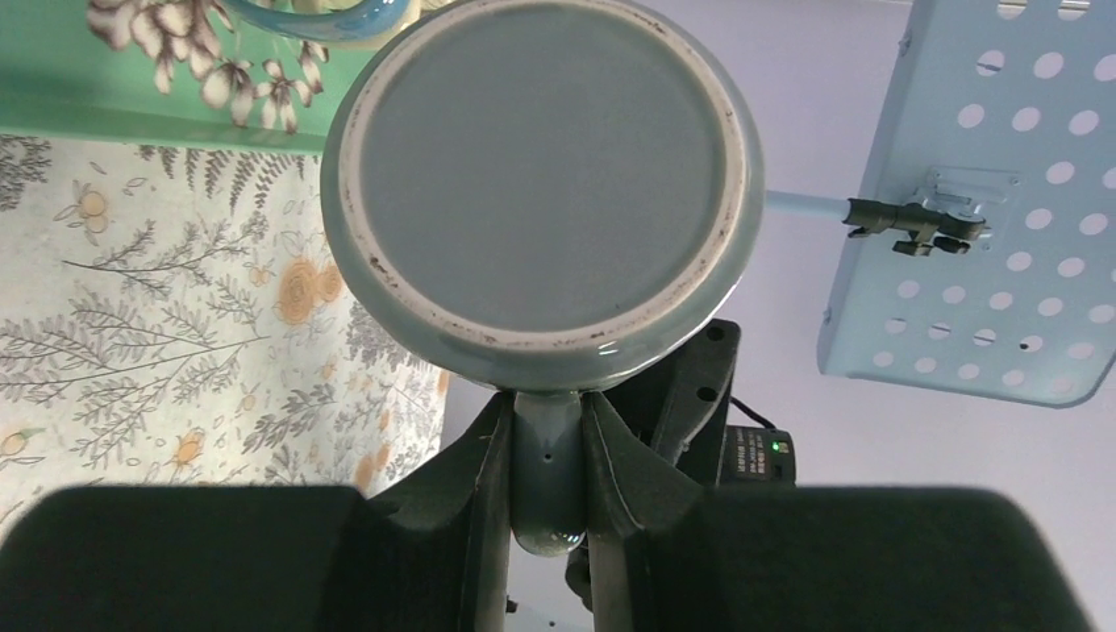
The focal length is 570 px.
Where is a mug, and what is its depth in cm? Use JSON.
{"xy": [544, 163], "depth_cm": 11.6}
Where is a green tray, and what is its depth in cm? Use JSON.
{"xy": [79, 92], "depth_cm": 20.5}
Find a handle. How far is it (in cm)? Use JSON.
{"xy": [548, 457], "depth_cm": 12.2}
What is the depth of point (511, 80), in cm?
11.9
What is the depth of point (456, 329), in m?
0.108
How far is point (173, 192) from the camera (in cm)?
25.9
